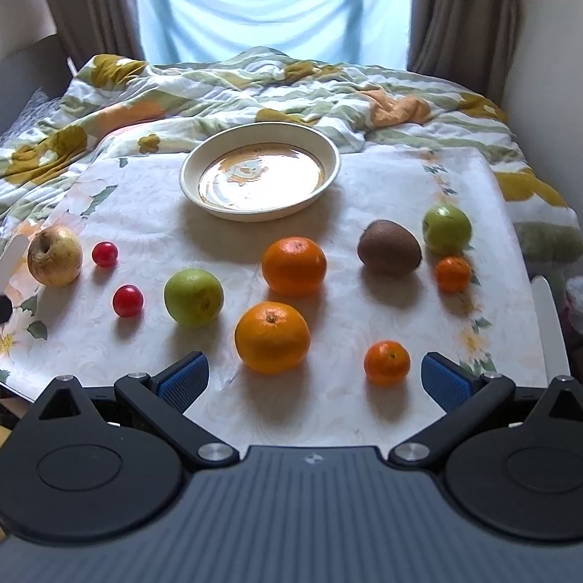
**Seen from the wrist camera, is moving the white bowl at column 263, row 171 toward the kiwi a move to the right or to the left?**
Right.

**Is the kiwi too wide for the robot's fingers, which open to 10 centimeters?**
No.

